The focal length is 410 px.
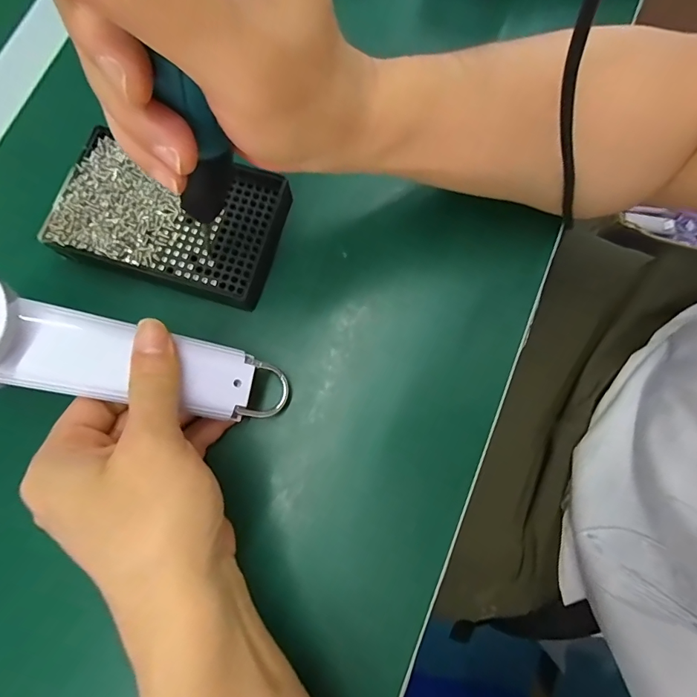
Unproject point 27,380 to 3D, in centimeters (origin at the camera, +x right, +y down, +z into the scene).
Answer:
(-15.0, 1.5, 19.2)

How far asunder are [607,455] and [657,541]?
72mm

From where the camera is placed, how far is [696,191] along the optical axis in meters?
0.255

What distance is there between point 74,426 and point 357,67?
0.202 meters

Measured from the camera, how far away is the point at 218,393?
223 millimetres

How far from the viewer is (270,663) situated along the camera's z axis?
0.195 metres

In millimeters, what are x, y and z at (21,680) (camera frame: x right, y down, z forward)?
(-464, 471, 586)

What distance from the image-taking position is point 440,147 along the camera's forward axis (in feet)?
0.654

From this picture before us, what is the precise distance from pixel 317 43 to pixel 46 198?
247 mm

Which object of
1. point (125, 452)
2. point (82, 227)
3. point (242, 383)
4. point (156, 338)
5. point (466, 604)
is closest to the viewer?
point (125, 452)

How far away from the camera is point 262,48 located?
123 mm

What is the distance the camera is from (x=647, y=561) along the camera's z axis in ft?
0.887

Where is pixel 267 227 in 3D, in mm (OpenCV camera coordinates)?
(-53, -80, 272)

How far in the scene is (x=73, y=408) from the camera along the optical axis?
0.204 meters

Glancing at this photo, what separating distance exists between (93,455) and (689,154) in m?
0.354

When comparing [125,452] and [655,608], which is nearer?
[125,452]

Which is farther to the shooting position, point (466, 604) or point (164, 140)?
point (466, 604)

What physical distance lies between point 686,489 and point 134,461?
0.332 metres

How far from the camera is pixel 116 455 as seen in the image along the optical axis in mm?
169

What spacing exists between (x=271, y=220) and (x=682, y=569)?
0.339 m

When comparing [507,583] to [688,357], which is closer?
[688,357]

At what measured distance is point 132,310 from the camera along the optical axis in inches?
11.28

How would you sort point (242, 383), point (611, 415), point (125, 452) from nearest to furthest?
1. point (125, 452)
2. point (242, 383)
3. point (611, 415)
